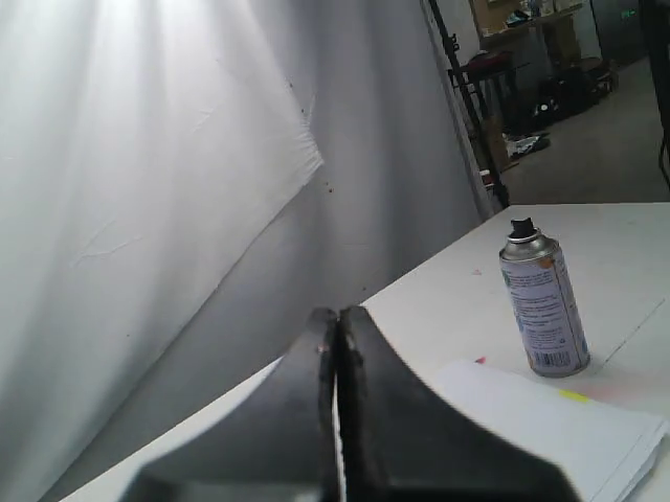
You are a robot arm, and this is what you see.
What lateral offset separates the spray can from the gripper's fingertips? 20.3 cm to the right
Along the direction of approach, how far does the spray can lie ahead of the tips? 34.5 cm
